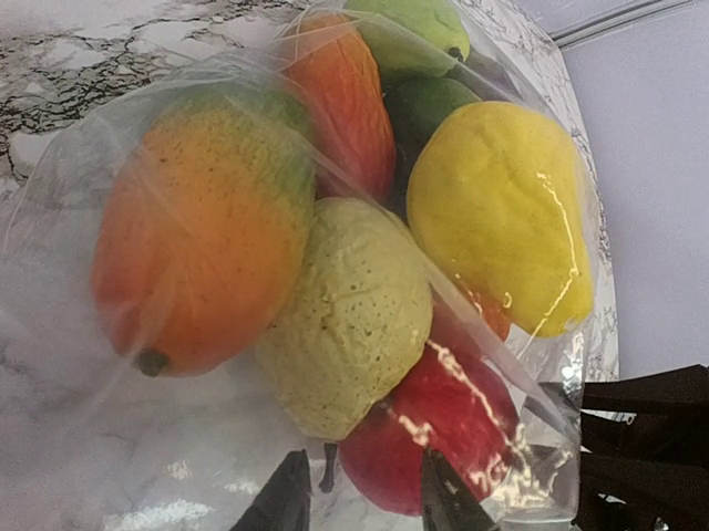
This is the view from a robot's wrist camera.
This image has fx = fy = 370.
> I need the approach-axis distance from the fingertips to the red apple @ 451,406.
About 0.027 m, forward only.
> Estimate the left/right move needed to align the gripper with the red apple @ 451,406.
0.029 m to the right.
